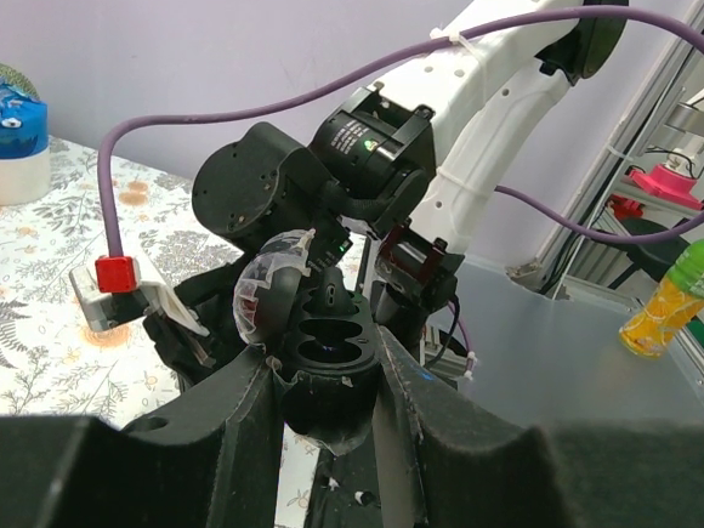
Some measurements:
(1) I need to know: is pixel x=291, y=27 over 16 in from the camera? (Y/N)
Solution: Y.
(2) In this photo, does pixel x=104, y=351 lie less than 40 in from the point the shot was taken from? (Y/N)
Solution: Y.
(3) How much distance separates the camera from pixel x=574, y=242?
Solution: Its depth is about 30.3 in.
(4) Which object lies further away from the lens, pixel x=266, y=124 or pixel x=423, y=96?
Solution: Pixel x=423, y=96 is farther.
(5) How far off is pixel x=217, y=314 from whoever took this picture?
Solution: That's 12.4 in.
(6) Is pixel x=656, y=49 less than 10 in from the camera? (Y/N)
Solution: N.
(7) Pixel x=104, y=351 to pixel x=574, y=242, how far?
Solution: It comes to 27.0 in.
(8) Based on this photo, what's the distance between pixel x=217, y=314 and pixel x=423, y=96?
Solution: My estimate is 8.0 in.
